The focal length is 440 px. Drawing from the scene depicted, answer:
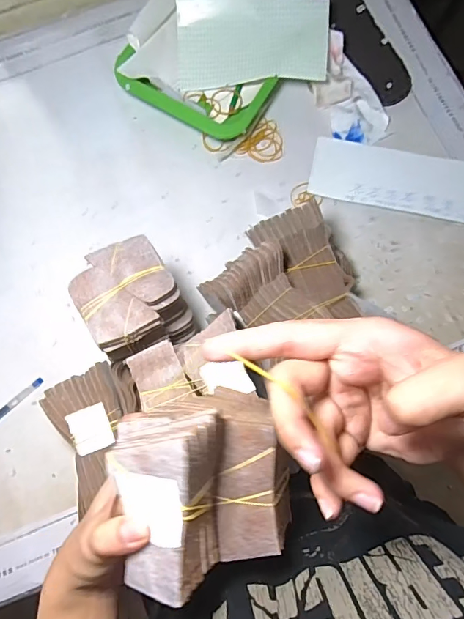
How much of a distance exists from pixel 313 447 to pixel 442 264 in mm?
474

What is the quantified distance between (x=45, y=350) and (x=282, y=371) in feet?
1.377

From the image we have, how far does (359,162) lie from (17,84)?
19.71 inches

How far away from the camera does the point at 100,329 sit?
1.319 feet

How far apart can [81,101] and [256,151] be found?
0.828ft

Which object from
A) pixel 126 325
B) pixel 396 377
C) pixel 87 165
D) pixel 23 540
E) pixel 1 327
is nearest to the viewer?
pixel 396 377

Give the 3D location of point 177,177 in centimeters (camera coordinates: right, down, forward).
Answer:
(-7.4, -17.9, 61.9)

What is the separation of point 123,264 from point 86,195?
0.228 meters

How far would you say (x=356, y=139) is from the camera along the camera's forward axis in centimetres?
64.3

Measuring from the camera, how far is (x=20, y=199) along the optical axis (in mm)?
606

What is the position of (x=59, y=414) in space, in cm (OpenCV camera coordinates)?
(-17.2, 10.6, 43.0)

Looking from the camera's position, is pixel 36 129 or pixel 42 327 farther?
pixel 36 129

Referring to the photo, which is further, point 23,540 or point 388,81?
point 388,81

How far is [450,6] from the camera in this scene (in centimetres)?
193.0

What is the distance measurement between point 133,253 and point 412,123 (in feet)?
1.497

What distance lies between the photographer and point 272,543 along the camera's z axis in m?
0.262

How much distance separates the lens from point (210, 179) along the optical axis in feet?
2.032

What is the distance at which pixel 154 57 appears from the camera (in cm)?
62.8

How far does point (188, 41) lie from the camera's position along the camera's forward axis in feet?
2.120

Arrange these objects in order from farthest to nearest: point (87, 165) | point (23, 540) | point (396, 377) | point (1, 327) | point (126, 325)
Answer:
point (87, 165), point (1, 327), point (23, 540), point (126, 325), point (396, 377)

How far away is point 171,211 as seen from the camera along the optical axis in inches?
23.90

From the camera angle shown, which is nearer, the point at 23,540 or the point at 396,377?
the point at 396,377

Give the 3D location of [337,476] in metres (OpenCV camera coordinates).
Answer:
(0.054, 0.086, 0.218)
